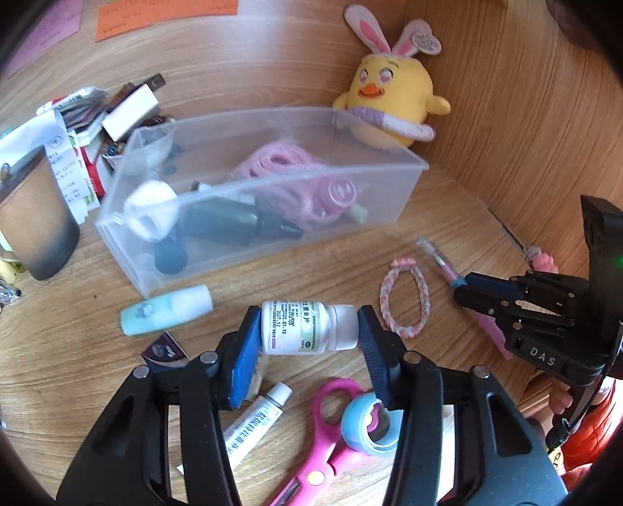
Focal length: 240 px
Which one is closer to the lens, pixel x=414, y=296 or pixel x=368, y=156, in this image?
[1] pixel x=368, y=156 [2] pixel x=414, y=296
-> [2]
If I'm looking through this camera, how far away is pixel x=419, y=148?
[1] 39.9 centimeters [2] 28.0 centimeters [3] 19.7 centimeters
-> [1]
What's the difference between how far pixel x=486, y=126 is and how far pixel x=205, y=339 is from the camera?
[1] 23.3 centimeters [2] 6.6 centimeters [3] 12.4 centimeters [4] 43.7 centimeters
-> [3]
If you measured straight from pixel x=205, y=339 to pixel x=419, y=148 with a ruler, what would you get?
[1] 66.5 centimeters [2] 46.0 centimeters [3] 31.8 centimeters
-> [2]
